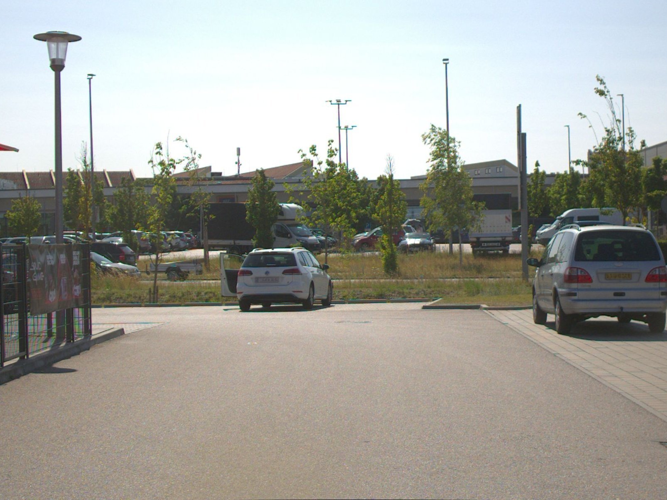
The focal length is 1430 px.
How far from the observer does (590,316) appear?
23.0 m

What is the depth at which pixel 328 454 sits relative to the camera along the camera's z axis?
986cm

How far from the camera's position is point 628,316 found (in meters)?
23.4

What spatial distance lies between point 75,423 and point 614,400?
5.19m

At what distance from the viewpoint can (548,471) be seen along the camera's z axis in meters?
9.30

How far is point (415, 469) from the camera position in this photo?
30.5 ft

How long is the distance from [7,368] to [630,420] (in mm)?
6395

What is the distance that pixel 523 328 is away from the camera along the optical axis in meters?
24.2

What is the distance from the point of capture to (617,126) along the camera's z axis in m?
41.4

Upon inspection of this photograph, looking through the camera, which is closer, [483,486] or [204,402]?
[483,486]

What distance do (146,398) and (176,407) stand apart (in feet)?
2.44

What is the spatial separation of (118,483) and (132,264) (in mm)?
44222

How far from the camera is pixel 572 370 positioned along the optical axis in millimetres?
16594

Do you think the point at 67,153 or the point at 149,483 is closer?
the point at 149,483

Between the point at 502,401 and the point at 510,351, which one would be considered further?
the point at 510,351

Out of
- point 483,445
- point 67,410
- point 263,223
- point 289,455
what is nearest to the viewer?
point 289,455

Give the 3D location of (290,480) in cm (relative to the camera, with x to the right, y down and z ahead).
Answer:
(-26, 141, 882)

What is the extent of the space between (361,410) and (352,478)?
3.46 metres

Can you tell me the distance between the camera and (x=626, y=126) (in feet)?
136

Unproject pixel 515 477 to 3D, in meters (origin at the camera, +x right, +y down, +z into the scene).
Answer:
(1.15, 1.43, 9.00)

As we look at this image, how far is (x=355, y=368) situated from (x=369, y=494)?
774cm

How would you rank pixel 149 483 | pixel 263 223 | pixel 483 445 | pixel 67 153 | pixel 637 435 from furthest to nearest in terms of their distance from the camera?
pixel 263 223
pixel 67 153
pixel 637 435
pixel 483 445
pixel 149 483

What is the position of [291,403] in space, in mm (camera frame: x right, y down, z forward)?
(-377, 1363, 12752)
